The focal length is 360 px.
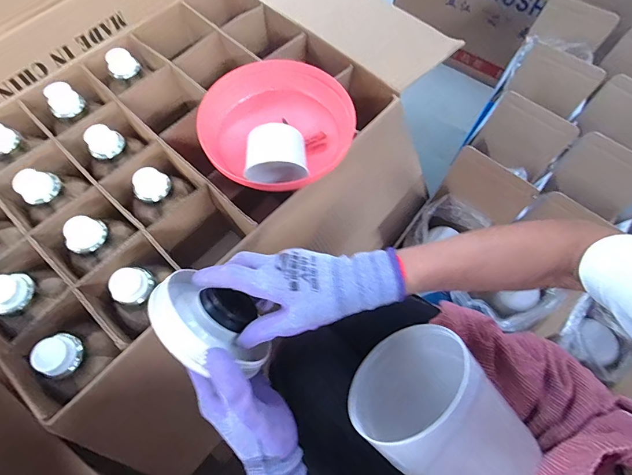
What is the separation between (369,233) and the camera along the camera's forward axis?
66.6cm

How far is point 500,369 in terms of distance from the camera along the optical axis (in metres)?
0.42

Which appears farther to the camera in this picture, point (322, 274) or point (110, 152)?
point (110, 152)

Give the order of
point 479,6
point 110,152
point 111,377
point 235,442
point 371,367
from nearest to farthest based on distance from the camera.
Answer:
1. point 235,442
2. point 371,367
3. point 111,377
4. point 110,152
5. point 479,6

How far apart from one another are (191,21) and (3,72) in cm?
37.0

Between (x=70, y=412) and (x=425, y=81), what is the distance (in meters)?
1.08

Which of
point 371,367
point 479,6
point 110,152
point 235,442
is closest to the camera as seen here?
point 235,442

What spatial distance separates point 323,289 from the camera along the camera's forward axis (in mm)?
318

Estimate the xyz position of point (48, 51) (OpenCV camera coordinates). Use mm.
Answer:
(-534, -371, 708)

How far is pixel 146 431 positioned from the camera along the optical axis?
0.49 meters

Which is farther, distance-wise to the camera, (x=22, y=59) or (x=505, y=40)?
(x=505, y=40)

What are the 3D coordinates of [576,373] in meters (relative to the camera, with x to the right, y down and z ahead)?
(0.331, 0.172, 0.453)

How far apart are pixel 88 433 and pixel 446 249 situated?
47.4cm

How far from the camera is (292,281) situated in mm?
314

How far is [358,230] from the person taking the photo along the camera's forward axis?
0.65 meters

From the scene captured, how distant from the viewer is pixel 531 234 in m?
0.34

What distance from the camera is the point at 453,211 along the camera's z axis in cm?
67.8

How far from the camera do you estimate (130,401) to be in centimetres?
47.4

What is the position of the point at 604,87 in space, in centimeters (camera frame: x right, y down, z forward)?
(54.7, -28.5, 67.6)

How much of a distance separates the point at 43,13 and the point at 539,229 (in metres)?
0.90

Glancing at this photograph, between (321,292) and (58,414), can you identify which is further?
(58,414)

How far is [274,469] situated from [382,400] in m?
0.14

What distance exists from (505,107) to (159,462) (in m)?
0.80
